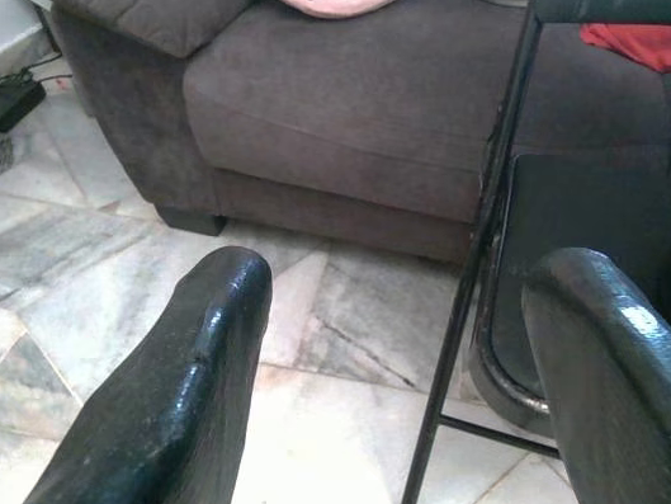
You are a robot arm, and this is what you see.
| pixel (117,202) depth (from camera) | 44.7 inches |
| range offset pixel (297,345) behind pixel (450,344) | 11.3 inches |
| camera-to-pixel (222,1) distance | 29.8 inches |
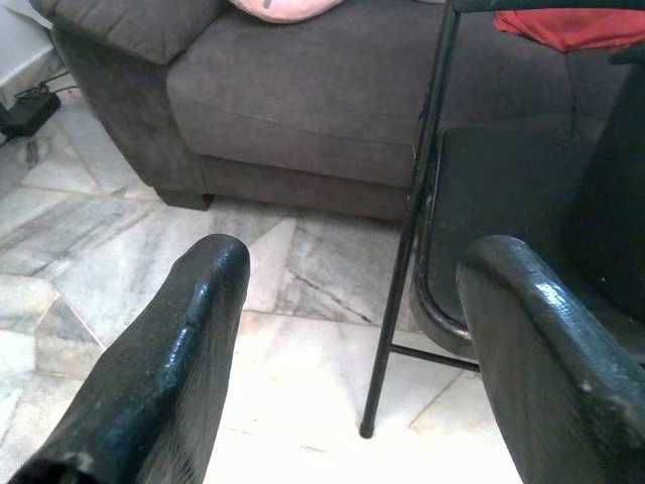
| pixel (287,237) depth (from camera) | 38.4 inches |
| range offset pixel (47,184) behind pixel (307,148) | 14.6 inches |
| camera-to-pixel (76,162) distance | 46.0 inches |
